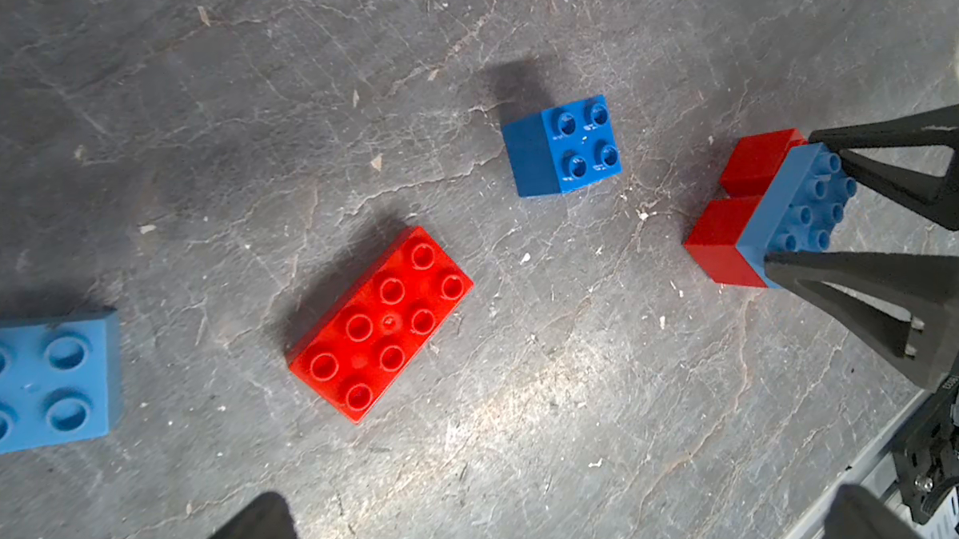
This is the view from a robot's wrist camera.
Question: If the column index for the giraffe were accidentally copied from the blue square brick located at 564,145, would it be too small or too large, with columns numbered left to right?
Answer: Too small.

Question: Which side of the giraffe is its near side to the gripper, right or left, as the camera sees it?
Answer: Left.

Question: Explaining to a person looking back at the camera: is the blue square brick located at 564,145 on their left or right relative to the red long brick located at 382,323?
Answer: Left.

